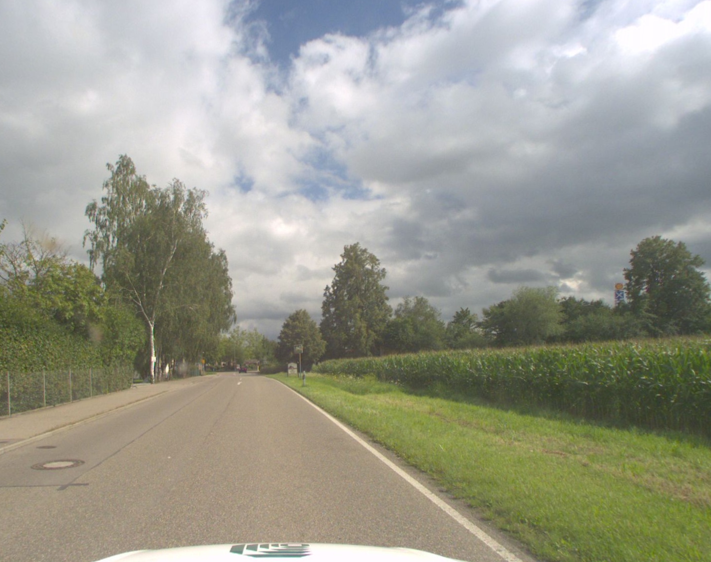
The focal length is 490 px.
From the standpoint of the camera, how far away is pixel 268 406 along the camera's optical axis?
51.9 feet

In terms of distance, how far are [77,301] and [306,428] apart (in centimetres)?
1218

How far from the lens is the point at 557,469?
256 inches

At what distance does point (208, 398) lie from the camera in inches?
779

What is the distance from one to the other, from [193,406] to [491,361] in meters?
11.4

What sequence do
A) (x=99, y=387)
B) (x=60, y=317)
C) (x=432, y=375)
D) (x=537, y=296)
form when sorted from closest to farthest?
(x=60, y=317) < (x=99, y=387) < (x=432, y=375) < (x=537, y=296)

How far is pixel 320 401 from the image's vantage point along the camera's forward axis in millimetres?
17056

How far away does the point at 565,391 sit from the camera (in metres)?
15.2

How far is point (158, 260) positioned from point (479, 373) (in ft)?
83.9

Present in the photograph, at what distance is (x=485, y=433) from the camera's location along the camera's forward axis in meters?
10.6

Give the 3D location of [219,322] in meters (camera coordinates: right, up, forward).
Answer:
(-16.63, -4.74, 57.01)

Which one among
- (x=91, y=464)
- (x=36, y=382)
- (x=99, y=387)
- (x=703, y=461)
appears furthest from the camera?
(x=99, y=387)

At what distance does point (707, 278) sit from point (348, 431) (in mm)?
98130

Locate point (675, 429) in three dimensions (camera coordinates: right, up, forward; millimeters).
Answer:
(6725, -3231, 11588)

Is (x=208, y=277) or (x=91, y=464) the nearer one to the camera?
(x=91, y=464)

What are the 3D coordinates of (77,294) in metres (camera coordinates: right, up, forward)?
(-10.90, -0.38, 17.56)

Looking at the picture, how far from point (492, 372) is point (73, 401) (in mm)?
16140

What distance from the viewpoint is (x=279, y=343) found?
76.0 metres

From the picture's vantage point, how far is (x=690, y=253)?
90.3m

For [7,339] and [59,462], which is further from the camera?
[7,339]

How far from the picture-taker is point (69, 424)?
10128 mm

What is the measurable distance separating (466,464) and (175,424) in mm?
7312

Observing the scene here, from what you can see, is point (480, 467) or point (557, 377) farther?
point (557, 377)
